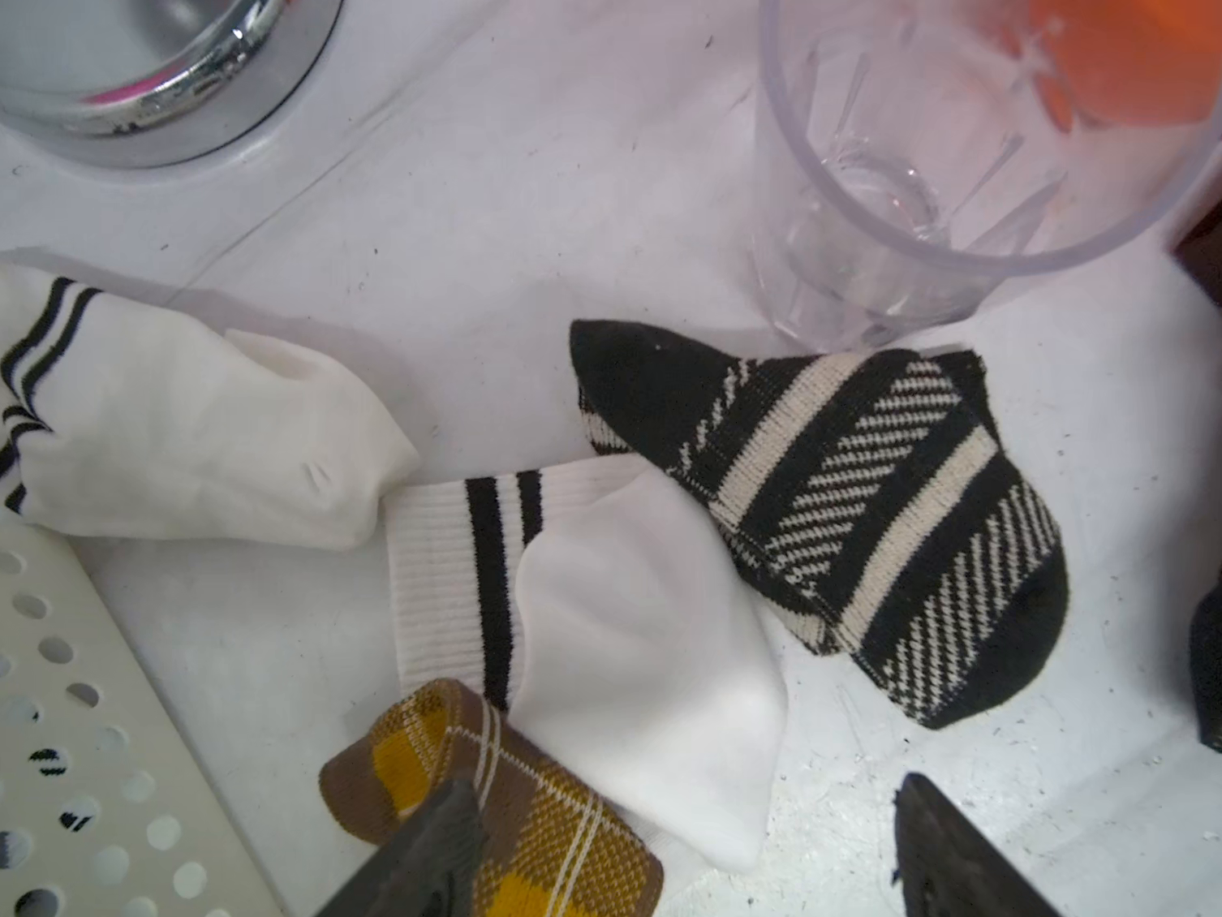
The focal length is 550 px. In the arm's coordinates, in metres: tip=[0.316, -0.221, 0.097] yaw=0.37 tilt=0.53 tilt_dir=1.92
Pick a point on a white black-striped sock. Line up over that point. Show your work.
White black-striped sock: pixel (621, 659)
Spot straight below the gripper: (663, 708)
Gap right in the picture ≈ -0.011 m
Gap up in the picture ≈ 0.013 m
Picture right, in the arm's axes = (cos(yaw), sin(yaw)) = (cos(0.37), sin(0.37)) = (0.932, 0.362)
Picture up, in the arm's axes = (-sin(yaw), cos(yaw)) = (-0.362, 0.932)
Move = gap right · picture right + gap up · picture up = -0.011 · (0.932, 0.362) + 0.013 · (-0.362, 0.932) = (-0.015, 0.008) m
Target = tip + move = (0.316, -0.221) + (-0.015, 0.008) = (0.301, -0.213) m
Distance to move = √((-0.015)² + 0.008²) = 0.017 m
Lined up before the move (within 0.02 m)? 0.017 < 0.02, so yes
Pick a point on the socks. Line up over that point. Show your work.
Socks: pixel (856, 505)
Spot straight below the gripper: (663, 708)
Gap right in the picture ≈ 0.052 m
Gap up in the picture ≈ 0.049 m
Picture right, in the arm's axes = (cos(yaw), sin(yaw)) = (cos(0.37), sin(0.37)) = (0.932, 0.362)
Picture up, in the arm's axes = (-sin(yaw), cos(yaw)) = (-0.362, 0.932)
Move = gap right · picture right + gap up · picture up = 0.052 · (0.932, 0.362) + 0.049 · (-0.362, 0.932) = (0.031, 0.064) m
Target = tip + move = (0.316, -0.221) + (0.031, 0.064) = (0.347, -0.157) m
Distance to move = √(0.031² + 0.064²) = 0.071 m
Lined up before the move (within 0.02 m)? 0.071 ≥ 0.02, so no
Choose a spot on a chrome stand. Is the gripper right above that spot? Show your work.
Chrome stand: pixel (114, 75)
Spot straight below the gripper: (663, 708)
Gap right in the picture ≈ -0.163 m
Gap up in the picture ≈ 0.172 m
Picture right, in the arm's axes = (cos(yaw), sin(yaw)) = (cos(0.37), sin(0.37)) = (0.932, 0.362)
Picture up, in the arm's axes = (-sin(yaw), cos(yaw)) = (-0.362, 0.932)
Move = gap right · picture right + gap up · picture up = -0.163 · (0.932, 0.362) + 0.172 · (-0.362, 0.932) = (-0.214, 0.101) m
Target = tip + move = (0.316, -0.221) + (-0.214, 0.101) = (0.102, -0.120) m
Distance to move = √((-0.214)² + 0.101²) = 0.237 m
Lined up (within 0.02 m)? 0.237 ≥ 0.02, so no
